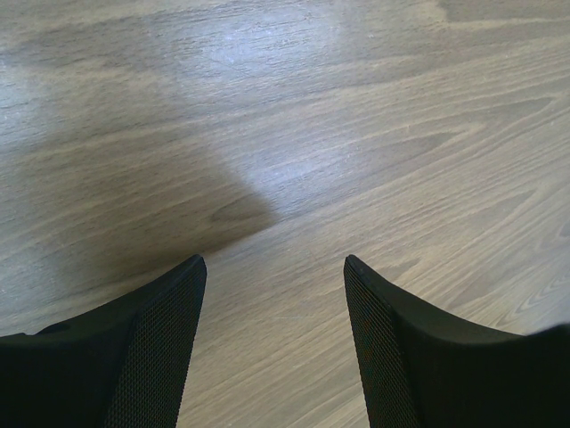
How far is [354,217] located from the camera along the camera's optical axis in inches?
7.71

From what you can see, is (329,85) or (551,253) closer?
(329,85)

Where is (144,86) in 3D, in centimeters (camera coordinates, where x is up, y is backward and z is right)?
(4.7, -12.4, -5.1)

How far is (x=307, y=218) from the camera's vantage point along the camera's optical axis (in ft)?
0.590

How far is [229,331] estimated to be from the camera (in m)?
0.180

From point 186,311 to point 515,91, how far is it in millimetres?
244

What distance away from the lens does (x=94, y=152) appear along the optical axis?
0.405 feet

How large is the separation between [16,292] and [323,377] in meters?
0.181

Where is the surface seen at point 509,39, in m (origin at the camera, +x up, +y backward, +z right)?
(0.108, -0.209, 0.135)

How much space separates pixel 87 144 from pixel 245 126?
2.36 inches

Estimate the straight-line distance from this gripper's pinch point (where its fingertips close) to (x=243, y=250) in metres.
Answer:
0.024

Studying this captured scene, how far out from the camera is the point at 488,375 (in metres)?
0.047

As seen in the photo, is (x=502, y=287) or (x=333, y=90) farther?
(x=502, y=287)

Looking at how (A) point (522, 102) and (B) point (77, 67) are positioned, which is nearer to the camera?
(B) point (77, 67)

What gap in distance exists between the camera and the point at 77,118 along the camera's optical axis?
0.386 feet

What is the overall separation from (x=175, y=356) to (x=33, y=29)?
10.9cm

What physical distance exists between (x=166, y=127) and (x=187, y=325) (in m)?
0.073

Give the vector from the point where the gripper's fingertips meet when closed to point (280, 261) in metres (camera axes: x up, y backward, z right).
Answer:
(-0.004, -0.032, 0.003)

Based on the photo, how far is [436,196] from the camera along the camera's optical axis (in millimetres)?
225

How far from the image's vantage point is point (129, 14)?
11.5 cm

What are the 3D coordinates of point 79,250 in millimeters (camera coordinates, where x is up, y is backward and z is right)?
(-12, -132, -79)

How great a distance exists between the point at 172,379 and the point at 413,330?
7.6 centimetres

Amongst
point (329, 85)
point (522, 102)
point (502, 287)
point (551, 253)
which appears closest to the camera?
point (329, 85)

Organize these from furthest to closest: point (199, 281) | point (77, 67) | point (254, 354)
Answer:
point (254, 354) → point (199, 281) → point (77, 67)

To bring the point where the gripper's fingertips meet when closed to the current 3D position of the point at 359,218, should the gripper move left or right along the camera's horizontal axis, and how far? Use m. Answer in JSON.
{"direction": "right", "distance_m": 0.047}

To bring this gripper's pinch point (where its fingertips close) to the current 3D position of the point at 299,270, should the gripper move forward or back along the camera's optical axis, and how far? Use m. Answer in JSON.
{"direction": "forward", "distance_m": 0.040}

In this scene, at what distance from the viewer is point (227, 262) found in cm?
16.6
